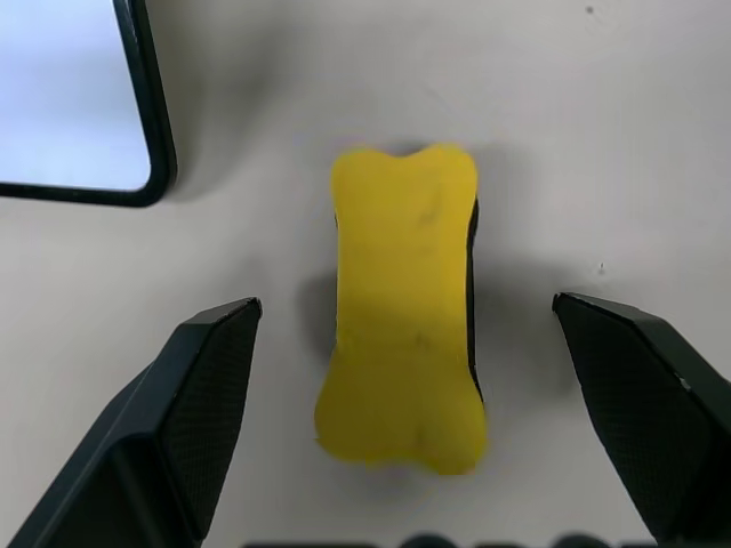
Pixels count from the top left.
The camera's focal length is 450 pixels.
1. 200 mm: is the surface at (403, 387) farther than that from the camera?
No
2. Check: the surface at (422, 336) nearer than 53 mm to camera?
No
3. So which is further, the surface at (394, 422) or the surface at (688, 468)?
The surface at (394, 422)
